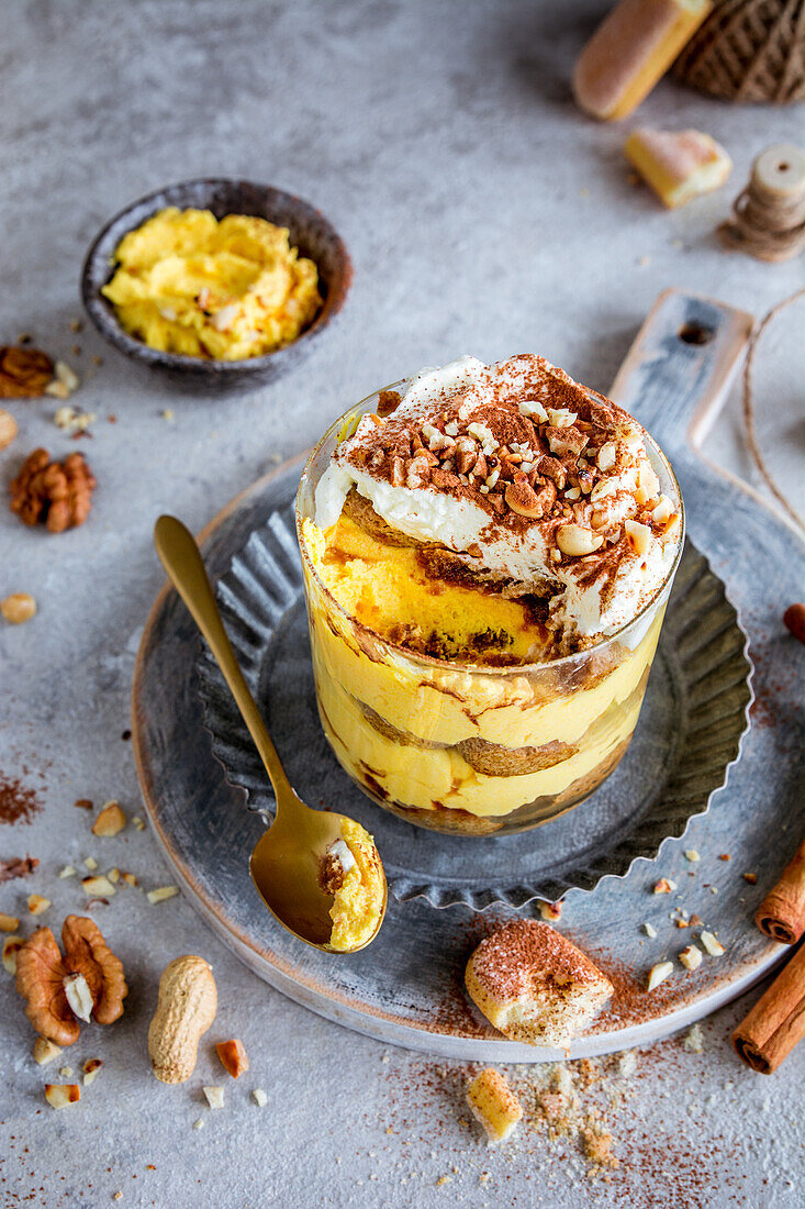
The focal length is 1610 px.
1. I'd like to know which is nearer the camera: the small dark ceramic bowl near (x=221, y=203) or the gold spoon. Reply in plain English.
The gold spoon is nearer.
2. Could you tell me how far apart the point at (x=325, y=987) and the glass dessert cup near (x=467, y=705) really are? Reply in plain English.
About 101mm apart.
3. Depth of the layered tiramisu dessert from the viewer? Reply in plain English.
Maybe 392mm.
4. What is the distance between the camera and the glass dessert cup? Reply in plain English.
The camera is 376mm from the glass dessert cup.
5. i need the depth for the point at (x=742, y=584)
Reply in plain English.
It's roughly 496mm from the lens.
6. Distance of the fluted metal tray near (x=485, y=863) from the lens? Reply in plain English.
Estimated at 447mm.
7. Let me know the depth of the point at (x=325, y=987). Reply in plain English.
That's 429mm.
